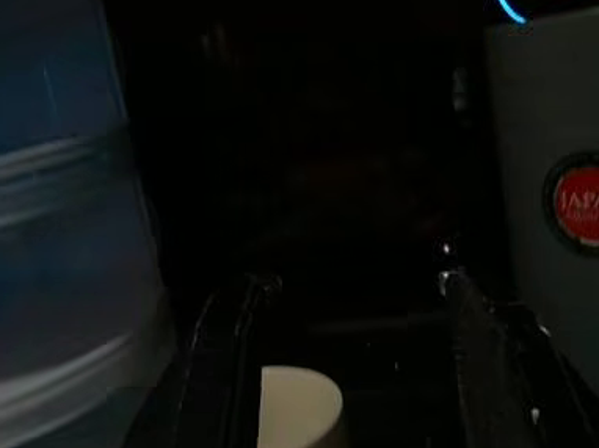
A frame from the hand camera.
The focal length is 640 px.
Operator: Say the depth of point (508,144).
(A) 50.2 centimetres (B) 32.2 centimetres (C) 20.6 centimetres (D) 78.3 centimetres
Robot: B
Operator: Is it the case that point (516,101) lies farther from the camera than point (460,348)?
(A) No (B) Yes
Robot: B
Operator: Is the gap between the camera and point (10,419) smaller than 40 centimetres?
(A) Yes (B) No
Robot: A
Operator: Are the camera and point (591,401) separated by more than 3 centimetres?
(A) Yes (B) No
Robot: A
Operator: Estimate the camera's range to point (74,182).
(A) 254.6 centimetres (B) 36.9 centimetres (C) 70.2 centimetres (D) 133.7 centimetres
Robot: B
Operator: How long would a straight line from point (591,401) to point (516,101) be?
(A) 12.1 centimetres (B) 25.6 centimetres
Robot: B
